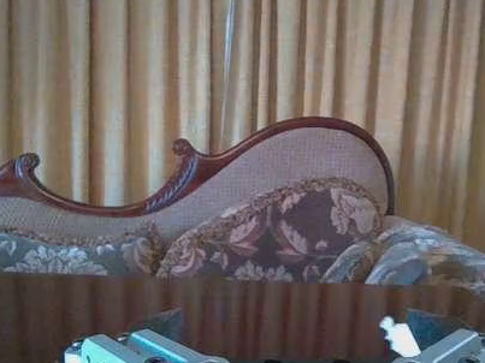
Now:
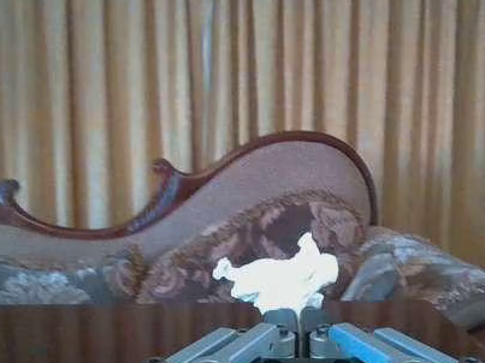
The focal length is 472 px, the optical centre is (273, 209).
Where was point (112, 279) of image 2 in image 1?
[130, 256]
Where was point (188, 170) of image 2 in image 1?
[206, 151]
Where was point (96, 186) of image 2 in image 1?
[113, 164]
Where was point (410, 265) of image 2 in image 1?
[432, 255]
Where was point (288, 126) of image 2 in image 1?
[306, 112]
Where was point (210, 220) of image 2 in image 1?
[228, 202]
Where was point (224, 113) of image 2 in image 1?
[243, 96]
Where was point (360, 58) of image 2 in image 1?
[382, 46]
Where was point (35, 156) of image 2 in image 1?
[53, 132]
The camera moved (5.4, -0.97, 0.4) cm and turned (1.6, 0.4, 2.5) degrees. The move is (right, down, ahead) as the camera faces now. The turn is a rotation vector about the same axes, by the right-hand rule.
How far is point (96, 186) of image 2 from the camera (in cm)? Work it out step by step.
Same point in image 1: (113, 164)
Lens distortion: small
With the camera's turn undone = (113, 164) rotated by (-1.6, -0.4, -2.5) degrees = (108, 184)
Shift in x = 108 - 96 = 12 px
Pixels from centre = 108 - 273 = -165 px
Depth = (focal length × move right - pixels from centre × move ahead) / shift = (472 × 5.4 - (-165) × 0.4) / 12 = (2548.8 - (-66)) / 12 = 2614.8 / 12 = 217.9 cm
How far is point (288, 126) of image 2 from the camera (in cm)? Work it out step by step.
Same point in image 1: (306, 112)
Lens distortion: small
With the camera's turn undone = (306, 112) rotated by (-1.6, -0.4, -2.5) degrees = (299, 124)
Shift in x = 299 - 288 = 11 px
Pixels from centre = 299 - 273 = 26 px
Depth = (focal length × move right - pixels from centre × move ahead) / shift = (472 × 5.4 - 26 × 0.4) / 11 = (2548.8 - 10.4) / 11 = 2538.4 / 11 = 230.8 cm
